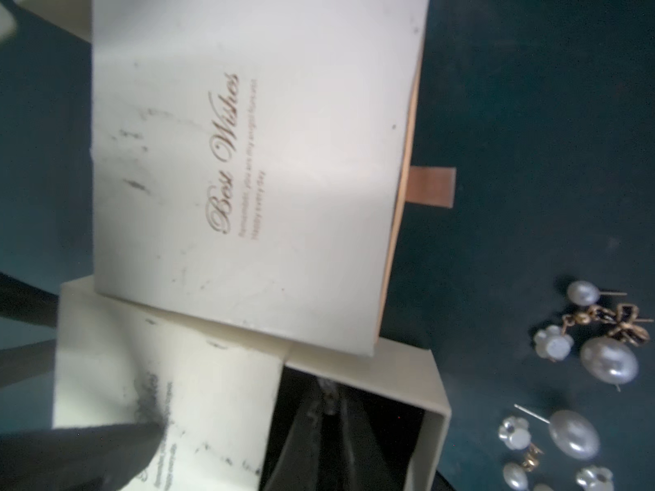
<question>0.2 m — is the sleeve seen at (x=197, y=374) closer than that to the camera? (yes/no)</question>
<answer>yes</answer>
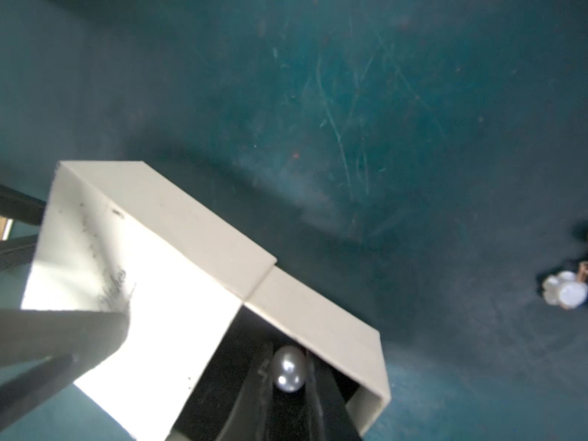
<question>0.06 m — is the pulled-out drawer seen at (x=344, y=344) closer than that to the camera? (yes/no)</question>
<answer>no</answer>
